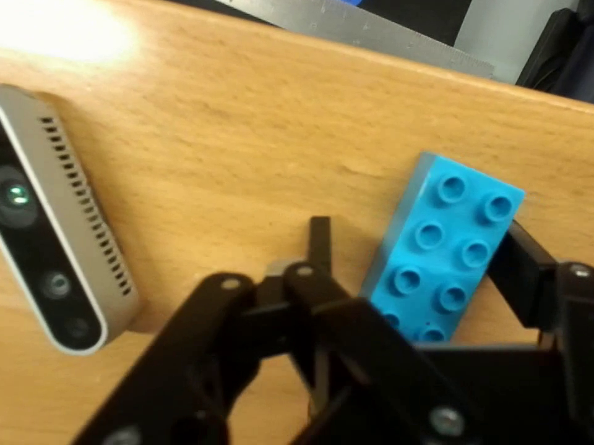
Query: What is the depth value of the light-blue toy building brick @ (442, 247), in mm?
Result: 147 millimeters.
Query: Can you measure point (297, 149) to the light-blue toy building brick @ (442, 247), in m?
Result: 0.06 meters.
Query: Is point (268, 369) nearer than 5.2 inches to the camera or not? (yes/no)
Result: No.
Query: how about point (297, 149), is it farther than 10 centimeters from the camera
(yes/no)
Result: Yes.
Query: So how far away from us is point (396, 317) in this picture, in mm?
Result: 152 millimeters.
